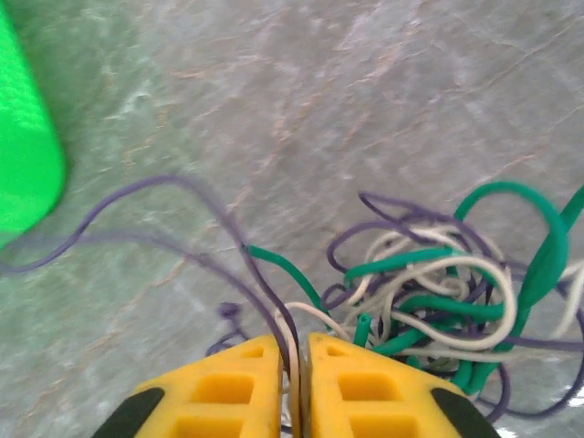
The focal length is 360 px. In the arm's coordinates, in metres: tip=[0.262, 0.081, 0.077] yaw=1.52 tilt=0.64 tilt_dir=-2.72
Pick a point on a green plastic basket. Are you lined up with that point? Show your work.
Green plastic basket: pixel (31, 154)
Where the gripper would land if lowered vertically: (297, 350)
Gap right in the image ~ -0.155 m
Gap up in the image ~ 0.076 m
Image right, in the arm's axes = (cos(yaw), sin(yaw)) = (cos(1.52), sin(1.52)) = (0.051, 0.999)
Image up, in the arm's axes = (-sin(yaw), cos(yaw)) = (-0.999, 0.051)
Move = gap right * image right + gap up * image up = -0.155 * (0.051, 0.999) + 0.076 * (-0.999, 0.051) = (-0.084, -0.151) m
Goal = tip + move = (0.262, 0.081) + (-0.084, -0.151) = (0.178, -0.070) m
Distance to move = sqrt((-0.084)**2 + (-0.151)**2) = 0.173 m
Lined up (within 0.02 m)? 0.173 >= 0.02, so no
